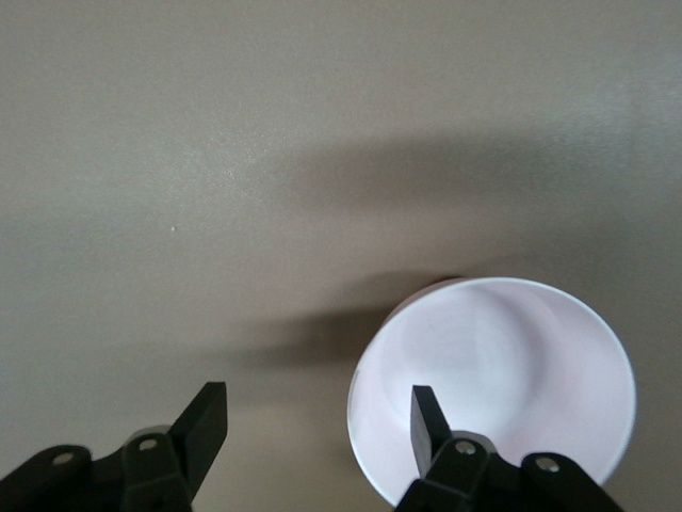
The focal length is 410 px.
To center the white bowl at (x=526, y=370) on the tool axis, the gripper moves 10 cm to the right and 0 cm up.
Along where the gripper points, the separation between its tips and the white bowl is 4 cm.
